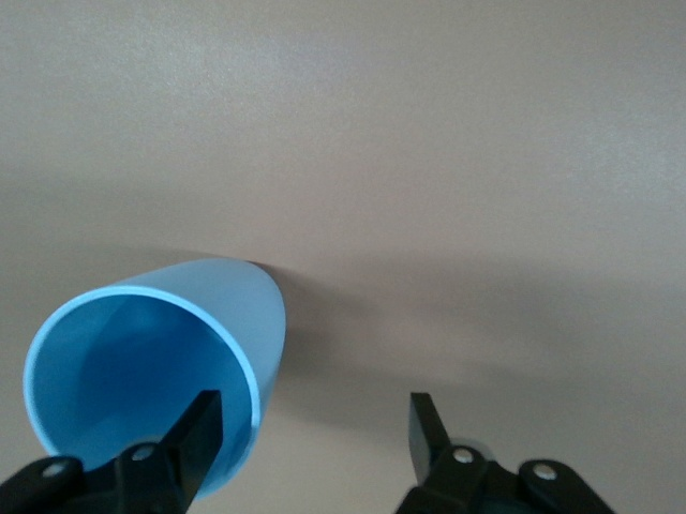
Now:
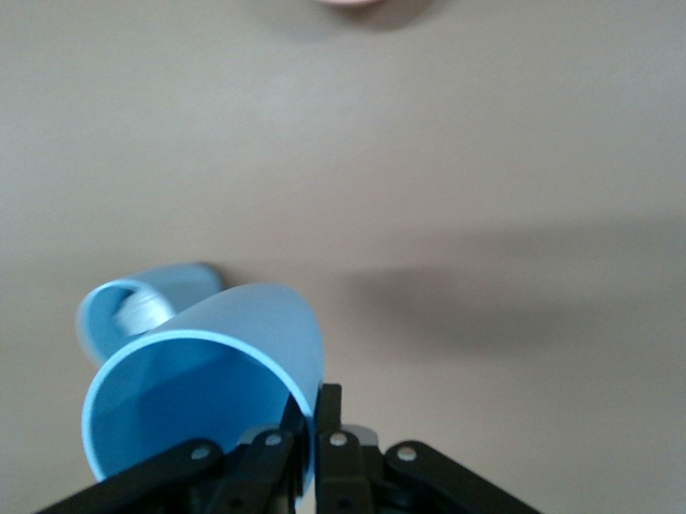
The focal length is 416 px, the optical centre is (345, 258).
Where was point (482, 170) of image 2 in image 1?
[78, 178]
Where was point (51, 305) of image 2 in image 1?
out of view
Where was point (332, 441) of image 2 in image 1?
on the gripper
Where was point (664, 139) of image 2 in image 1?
[331, 206]
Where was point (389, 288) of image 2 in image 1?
out of view
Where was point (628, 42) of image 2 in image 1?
[300, 48]
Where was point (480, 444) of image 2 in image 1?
out of view
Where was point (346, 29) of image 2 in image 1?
out of view
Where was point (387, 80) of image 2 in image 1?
out of view
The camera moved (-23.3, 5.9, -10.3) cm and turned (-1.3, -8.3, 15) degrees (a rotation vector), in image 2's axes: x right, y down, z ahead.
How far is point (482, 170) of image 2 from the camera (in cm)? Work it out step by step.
Match in image 1: (78, 178)
Lens distortion: small
With the camera's turn undone = (78, 178) rotated by (1.3, 8.3, -15) degrees = (144, 234)
Shift in x = 144 - 482 = -338 px
Pixels from centre = 144 - 345 = -201 px
Depth = (focal length * move right - pixels from centre * move ahead) / shift = (416 * (-23.3) - (-201) * (-10.3)) / (-338) = (-9692.8 - 2070.3) / (-338) = -11763.1 / (-338) = 34.8 cm
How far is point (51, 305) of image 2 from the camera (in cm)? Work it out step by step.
Match in image 1: out of view, so can't triangulate
Depth: about 43.2 cm
